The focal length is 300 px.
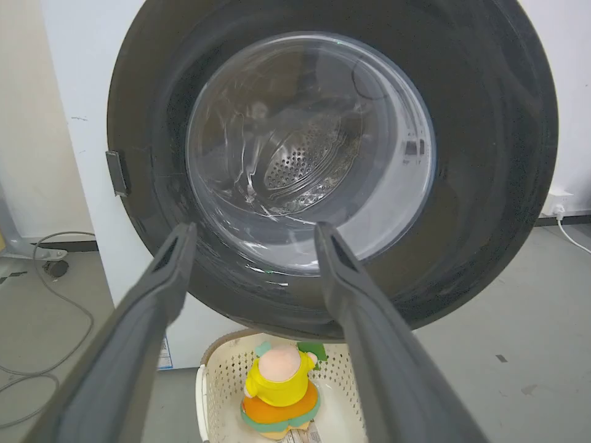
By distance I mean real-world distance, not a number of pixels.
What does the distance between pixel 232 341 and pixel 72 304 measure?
0.563 meters

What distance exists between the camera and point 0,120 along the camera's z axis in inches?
29.84

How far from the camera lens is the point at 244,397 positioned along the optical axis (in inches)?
21.58

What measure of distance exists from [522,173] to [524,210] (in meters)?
0.036

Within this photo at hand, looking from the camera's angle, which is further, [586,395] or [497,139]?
[586,395]

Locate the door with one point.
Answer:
[486, 154]

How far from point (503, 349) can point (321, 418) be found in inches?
19.01

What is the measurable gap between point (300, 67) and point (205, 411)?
19.92 inches

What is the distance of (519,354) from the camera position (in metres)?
0.751

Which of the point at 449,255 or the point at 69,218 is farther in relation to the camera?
the point at 69,218

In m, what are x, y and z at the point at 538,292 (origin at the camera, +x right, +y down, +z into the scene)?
(0.713, 0.209, 0.950)

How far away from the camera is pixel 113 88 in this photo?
32.9cm

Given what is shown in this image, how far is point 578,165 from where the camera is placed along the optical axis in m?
1.224

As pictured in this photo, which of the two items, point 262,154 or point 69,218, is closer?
point 262,154

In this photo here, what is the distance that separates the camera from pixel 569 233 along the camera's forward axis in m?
1.277

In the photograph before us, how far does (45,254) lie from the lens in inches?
35.11

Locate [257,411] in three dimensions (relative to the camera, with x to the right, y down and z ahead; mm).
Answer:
(-67, 331, 524)

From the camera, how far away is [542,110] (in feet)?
0.908
